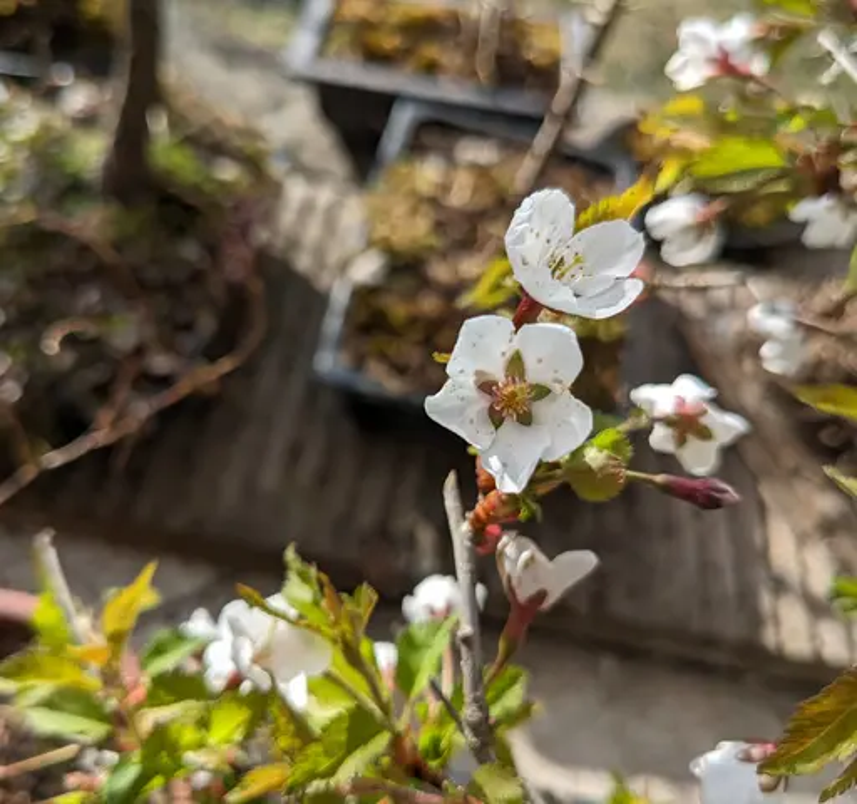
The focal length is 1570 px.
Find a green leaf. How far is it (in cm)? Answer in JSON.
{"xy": [67, 716], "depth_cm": 26.5}
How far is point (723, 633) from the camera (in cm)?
41.8
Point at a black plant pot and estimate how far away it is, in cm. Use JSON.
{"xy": [343, 288], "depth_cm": 44.1}
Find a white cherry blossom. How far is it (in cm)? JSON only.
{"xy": [513, 396], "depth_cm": 21.1}
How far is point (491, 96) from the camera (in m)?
0.532
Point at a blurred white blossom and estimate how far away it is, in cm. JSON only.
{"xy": [688, 422], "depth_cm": 25.1}
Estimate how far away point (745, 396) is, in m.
0.465
